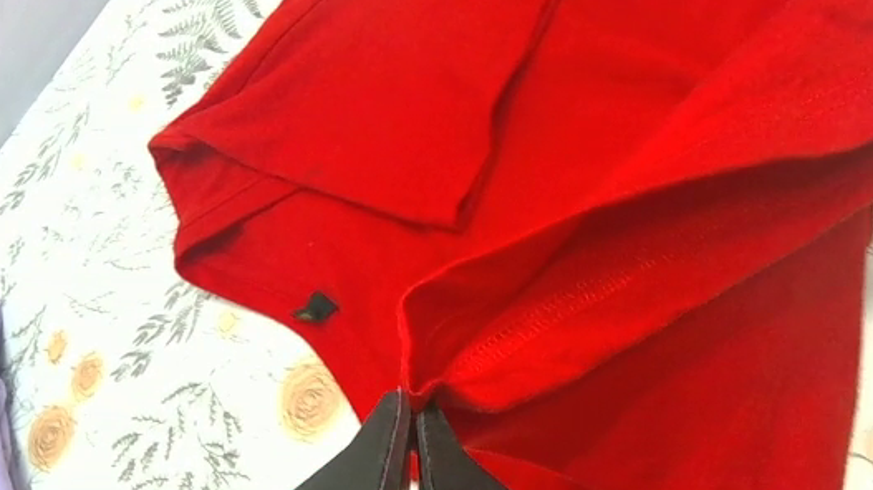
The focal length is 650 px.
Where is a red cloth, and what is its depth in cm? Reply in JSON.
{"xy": [573, 164], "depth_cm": 26.5}
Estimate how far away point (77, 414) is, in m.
0.367
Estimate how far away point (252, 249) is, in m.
0.334
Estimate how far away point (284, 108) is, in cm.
34.3
